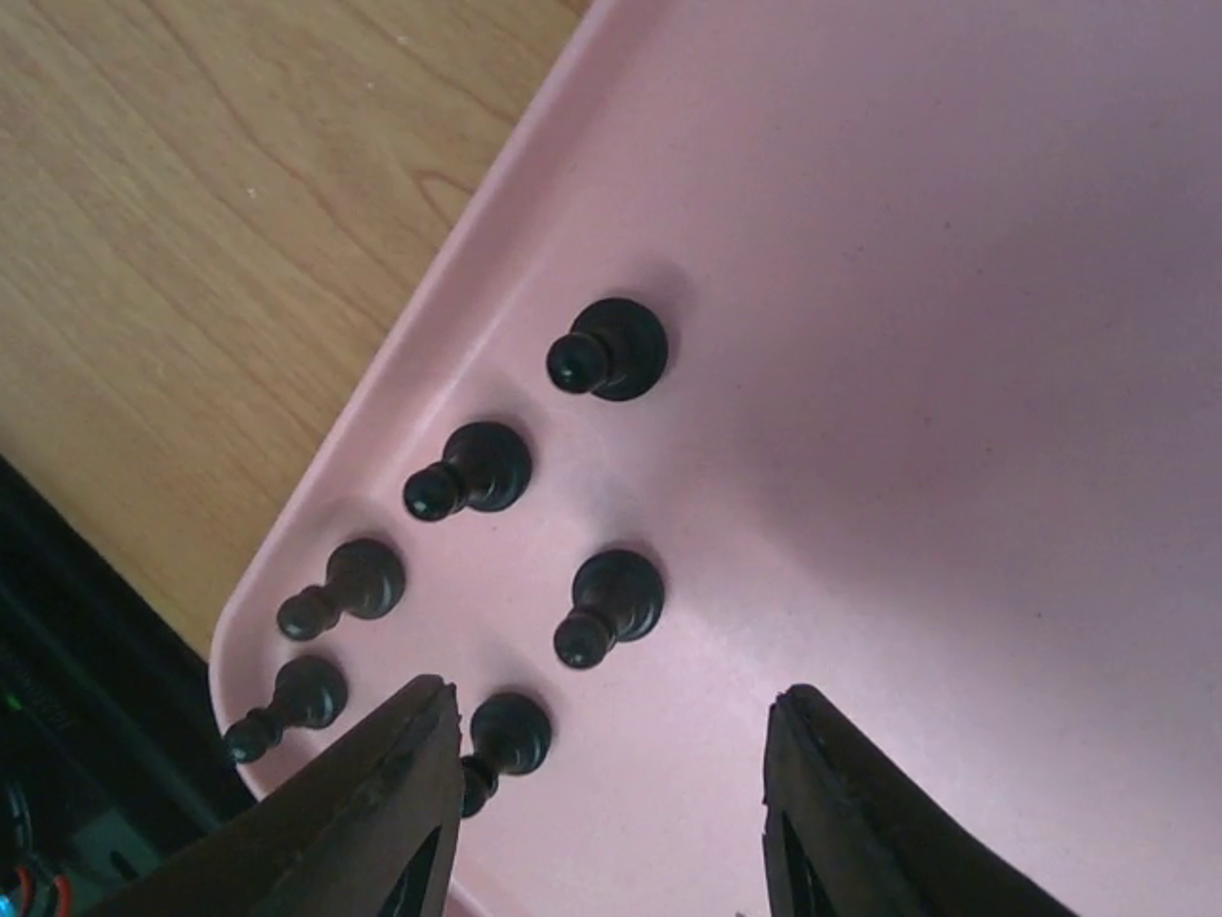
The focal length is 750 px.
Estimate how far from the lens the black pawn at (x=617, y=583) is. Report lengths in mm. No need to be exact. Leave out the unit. 121
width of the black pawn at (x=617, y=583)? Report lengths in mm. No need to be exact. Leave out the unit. 14
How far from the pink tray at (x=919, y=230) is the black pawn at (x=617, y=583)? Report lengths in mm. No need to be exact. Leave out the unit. 68
